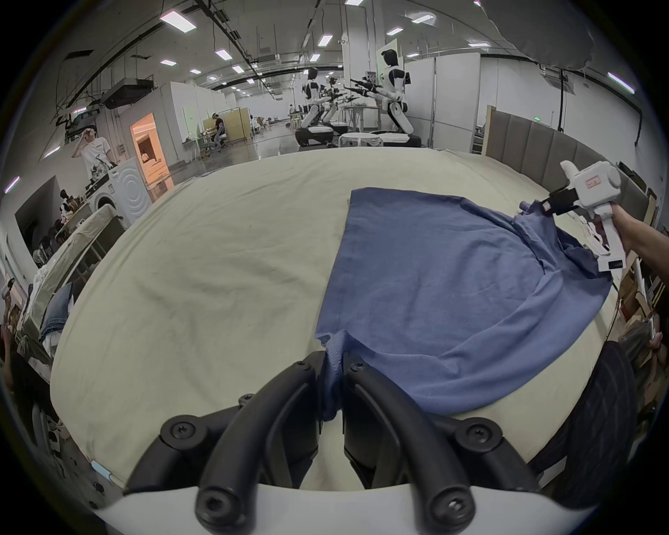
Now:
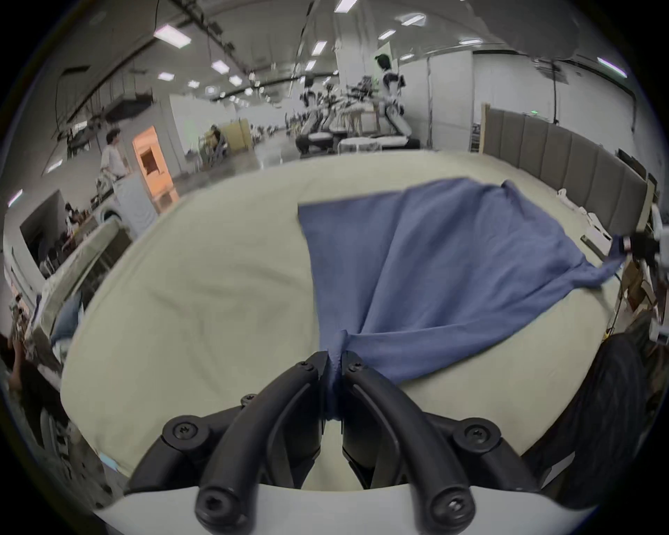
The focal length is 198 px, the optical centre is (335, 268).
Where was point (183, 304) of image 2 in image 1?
[173, 298]
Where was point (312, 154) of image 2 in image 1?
[311, 147]
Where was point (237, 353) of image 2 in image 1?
[231, 356]
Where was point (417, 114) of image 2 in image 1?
[420, 112]
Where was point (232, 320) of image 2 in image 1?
[226, 319]
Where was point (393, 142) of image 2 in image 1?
[394, 139]
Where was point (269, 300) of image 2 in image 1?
[267, 297]
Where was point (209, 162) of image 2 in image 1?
[207, 151]
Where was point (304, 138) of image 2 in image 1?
[304, 131]
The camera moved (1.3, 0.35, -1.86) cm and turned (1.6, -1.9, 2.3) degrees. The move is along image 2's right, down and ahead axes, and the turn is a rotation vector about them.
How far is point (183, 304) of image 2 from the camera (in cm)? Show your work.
Same point in image 1: (173, 298)
Lens distortion: too large to triangulate
Depth by eye ≈ 25.5 cm
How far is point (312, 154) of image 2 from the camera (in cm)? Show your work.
Same point in image 1: (311, 147)
Lens distortion: too large to triangulate
Depth by eye ≈ 337.5 cm
